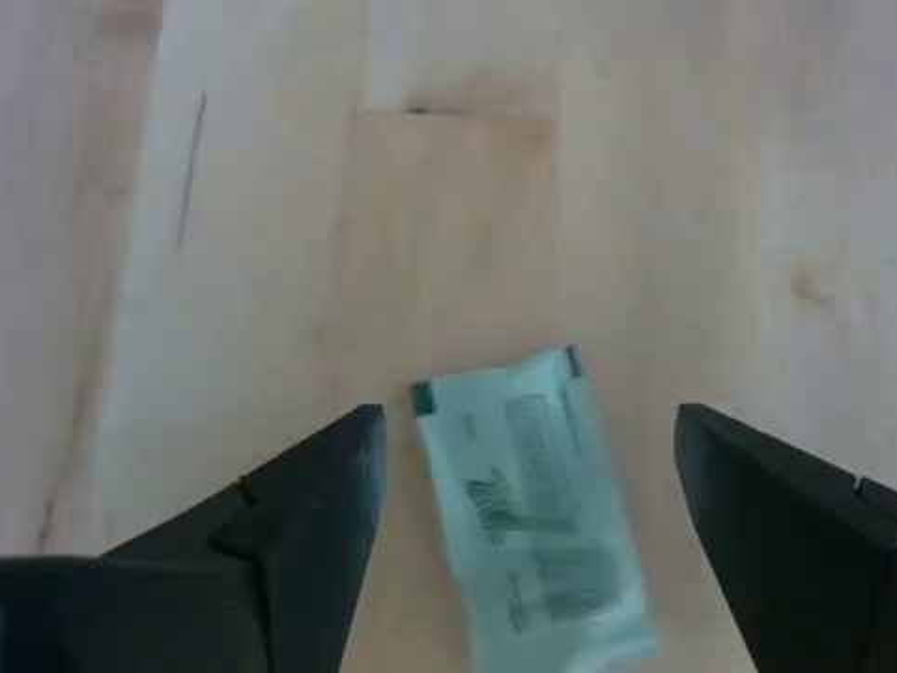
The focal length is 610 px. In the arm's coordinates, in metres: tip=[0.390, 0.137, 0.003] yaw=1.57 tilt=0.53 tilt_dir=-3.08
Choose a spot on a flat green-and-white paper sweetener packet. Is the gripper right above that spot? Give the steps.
Flat green-and-white paper sweetener packet: at (529, 505)
Where the gripper would land: (543, 438)
Error right in the image: about -0.003 m
Error up in the image: about -0.013 m
Image right, in the arm's axes = (cos(yaw), sin(yaw)) = (cos(1.57), sin(1.57)) = (0.001, 1.000)
Image up, in the arm's axes = (-sin(yaw), cos(yaw)) = (-1.000, 0.001)
Move = error right * image right + error up * image up = -0.003 * (0.001, 1.000) + (-0.013) * (-1.000, 0.001) = (0.013, -0.003) m
New position = tip + move = (0.390, 0.137) + (0.013, -0.003) = (0.403, 0.134) m
Distance to move = sqrt(0.013^2 + (-0.003)^2) = 0.013 m
Lined up (within 0.02 m)? 0.013 < 0.02, so yes
